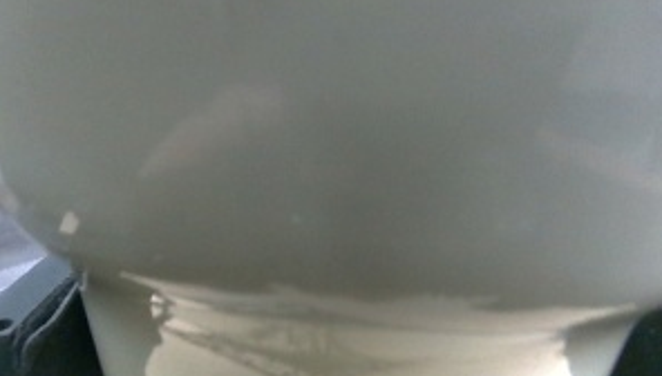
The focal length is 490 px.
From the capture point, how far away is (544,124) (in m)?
0.04

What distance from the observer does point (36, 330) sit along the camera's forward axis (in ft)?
0.20

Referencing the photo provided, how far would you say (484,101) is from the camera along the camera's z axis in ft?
0.14

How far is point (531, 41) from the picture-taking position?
0.04 meters

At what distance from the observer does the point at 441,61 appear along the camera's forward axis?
42 millimetres

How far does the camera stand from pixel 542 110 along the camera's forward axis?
0.04 metres

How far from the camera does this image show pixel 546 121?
0.04 meters

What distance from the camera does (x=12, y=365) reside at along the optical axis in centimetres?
5.9

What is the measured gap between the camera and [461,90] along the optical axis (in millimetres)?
42
